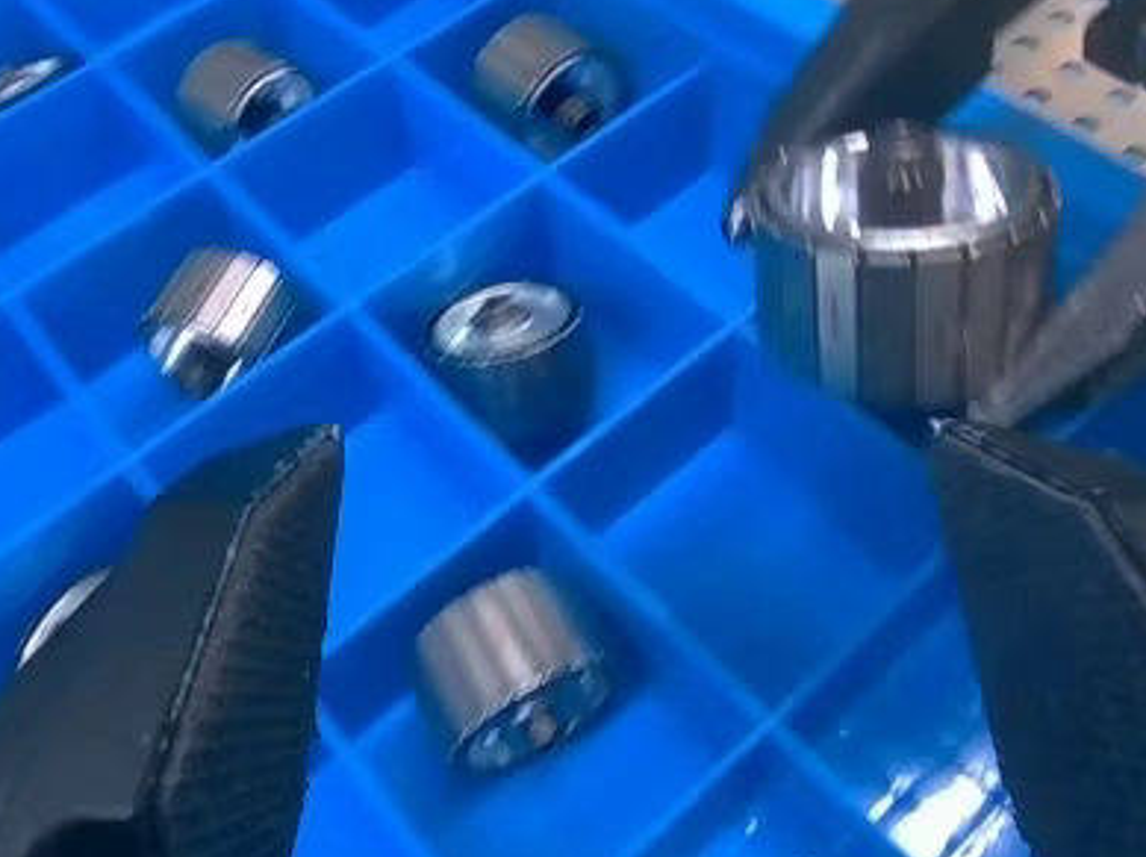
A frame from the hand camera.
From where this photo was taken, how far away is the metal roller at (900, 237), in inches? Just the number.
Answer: 5.3
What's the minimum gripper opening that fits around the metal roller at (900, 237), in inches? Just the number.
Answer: 1.3
